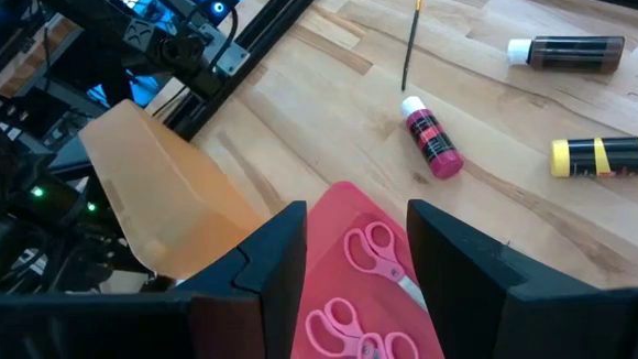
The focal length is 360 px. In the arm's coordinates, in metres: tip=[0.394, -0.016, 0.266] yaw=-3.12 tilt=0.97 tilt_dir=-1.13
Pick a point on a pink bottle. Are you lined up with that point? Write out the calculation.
Pink bottle: at (443, 159)
Where the gripper would land if lowered vertically: (497, 305)
Offset right in the picture ~ -0.019 m
Offset up in the picture ~ 0.136 m
Picture right, in the arm's axes = (cos(yaw), sin(yaw)) = (cos(-3.12), sin(-3.12)) = (-1.000, -0.022)
Picture up, in the arm's axes = (-sin(yaw), cos(yaw)) = (0.022, -1.000)
Move = offset right * picture right + offset up * picture up = -0.019 * (-1.000, -0.022) + 0.136 * (0.022, -1.000) = (0.022, -0.136) m
Goal = tip + move = (0.394, -0.016) + (0.022, -0.136) = (0.416, -0.152) m
Length of the move = sqrt(0.022**2 + (-0.136)**2) = 0.138 m
Lined up (within 0.02 m)? 0.138 >= 0.02, so no
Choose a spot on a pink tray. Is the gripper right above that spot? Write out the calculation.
Pink tray: at (345, 210)
Where the gripper would land if lowered vertically: (497, 305)
Offset right in the picture ~ -0.133 m
Offset up in the picture ~ 0.103 m
Picture right, in the arm's axes = (cos(yaw), sin(yaw)) = (cos(-3.12), sin(-3.12)) = (-1.000, -0.022)
Picture up, in the arm's axes = (-sin(yaw), cos(yaw)) = (0.022, -1.000)
Move = offset right * picture right + offset up * picture up = -0.133 * (-1.000, -0.022) + 0.103 * (0.022, -1.000) = (0.135, -0.100) m
Goal = tip + move = (0.394, -0.016) + (0.135, -0.100) = (0.529, -0.116) m
Length of the move = sqrt(0.135**2 + (-0.100)**2) = 0.168 m
Lined up (within 0.02 m)? 0.168 >= 0.02, so no
